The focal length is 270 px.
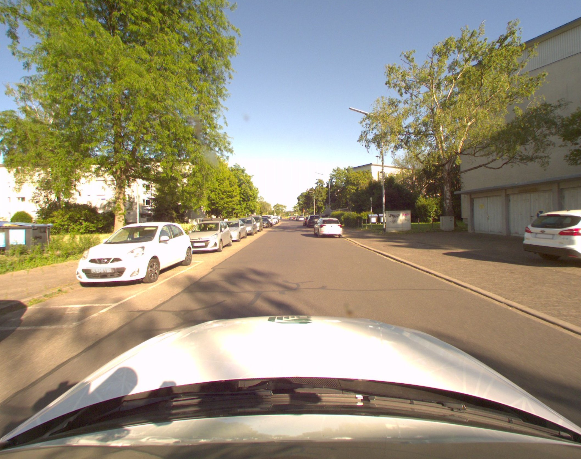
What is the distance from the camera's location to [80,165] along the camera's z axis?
63.4 ft

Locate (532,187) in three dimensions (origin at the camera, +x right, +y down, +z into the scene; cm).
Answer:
(1179, -206, 1317)

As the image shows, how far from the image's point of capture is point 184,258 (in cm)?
885

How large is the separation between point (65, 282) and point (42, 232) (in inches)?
263

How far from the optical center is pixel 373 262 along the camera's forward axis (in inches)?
352

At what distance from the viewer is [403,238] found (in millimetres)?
15881

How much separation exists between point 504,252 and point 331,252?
20.0 ft

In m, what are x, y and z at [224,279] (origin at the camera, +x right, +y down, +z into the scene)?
(-1.68, 1.23, 6.78)

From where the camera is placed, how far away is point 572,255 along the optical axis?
688 cm

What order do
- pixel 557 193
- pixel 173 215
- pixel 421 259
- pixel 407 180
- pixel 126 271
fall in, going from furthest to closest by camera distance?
pixel 407 180
pixel 173 215
pixel 557 193
pixel 421 259
pixel 126 271

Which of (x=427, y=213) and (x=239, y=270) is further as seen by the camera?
(x=427, y=213)

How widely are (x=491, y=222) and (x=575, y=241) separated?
34.2ft

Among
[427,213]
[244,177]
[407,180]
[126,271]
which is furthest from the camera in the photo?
[407,180]

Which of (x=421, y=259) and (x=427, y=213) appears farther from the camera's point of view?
(x=427, y=213)

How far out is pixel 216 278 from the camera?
6.87m

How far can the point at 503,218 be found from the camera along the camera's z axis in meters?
15.1

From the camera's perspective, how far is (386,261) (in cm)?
912

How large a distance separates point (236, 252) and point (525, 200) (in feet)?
48.1

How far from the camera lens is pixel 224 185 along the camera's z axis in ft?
127

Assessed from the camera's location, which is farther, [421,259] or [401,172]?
[401,172]

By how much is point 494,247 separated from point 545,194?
4528 millimetres

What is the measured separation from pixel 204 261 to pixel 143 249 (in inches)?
130

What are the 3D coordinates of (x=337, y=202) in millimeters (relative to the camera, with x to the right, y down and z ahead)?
(13749, -7963, 79394)
